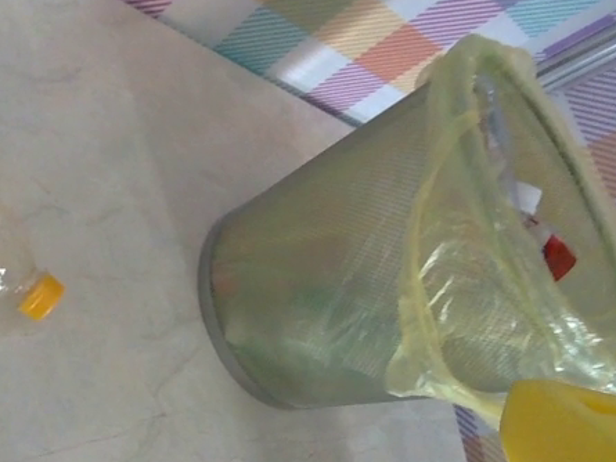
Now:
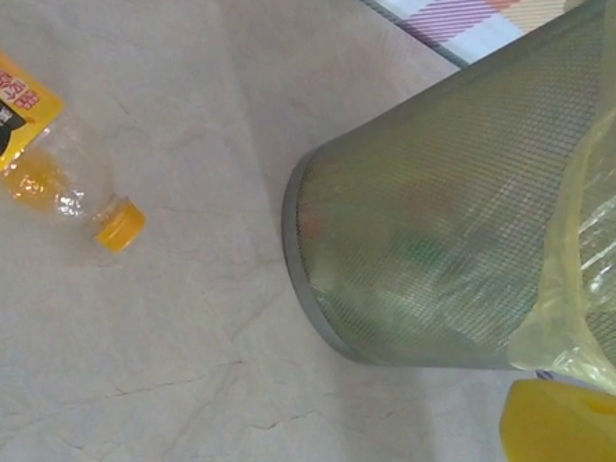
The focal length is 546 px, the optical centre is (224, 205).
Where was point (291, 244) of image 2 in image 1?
[207, 302]
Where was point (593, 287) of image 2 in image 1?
[442, 318]
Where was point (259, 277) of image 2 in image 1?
[178, 335]
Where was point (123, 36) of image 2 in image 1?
[43, 126]
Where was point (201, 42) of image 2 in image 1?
[116, 126]
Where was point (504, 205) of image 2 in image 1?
[370, 255]
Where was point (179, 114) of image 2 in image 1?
[97, 191]
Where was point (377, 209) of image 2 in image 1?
[276, 265]
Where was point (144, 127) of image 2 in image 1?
[64, 206]
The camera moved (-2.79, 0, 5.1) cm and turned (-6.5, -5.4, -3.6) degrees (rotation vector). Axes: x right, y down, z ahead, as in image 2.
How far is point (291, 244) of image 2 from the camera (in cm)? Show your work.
Match in image 1: (207, 302)
Lens distortion: small
Without the rotation = (207, 302) rotated by (6.5, 5.4, 3.6) degrees = (254, 240)
Disparity in x = 254 - 291 = -37 px
Pixels from centre = 254 - 224 = 30 px
Depth = (focal length * move right - pixels from centre * move ahead) / disparity = (546 * (-2.79) - 30 * 5.1) / (-37) = (-1523.34 - 153) / (-37) = -1676.34 / (-37) = 45.3 cm
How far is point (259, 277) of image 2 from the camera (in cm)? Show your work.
Match in image 1: (178, 335)
Lens distortion: small
Without the rotation = (178, 335) rotated by (6.5, 5.4, 3.6) degrees = (224, 269)
Disparity in x = 224 - 259 = -35 px
Pixels from centre = 224 - 224 = 0 px
Depth = (focal length * move right - pixels from centre * move ahead) / disparity = (546 * (-2.79) - 0 * 5.1) / (-35) = (-1523.34 - 0) / (-35) = -1523.34 / (-35) = 43.5 cm
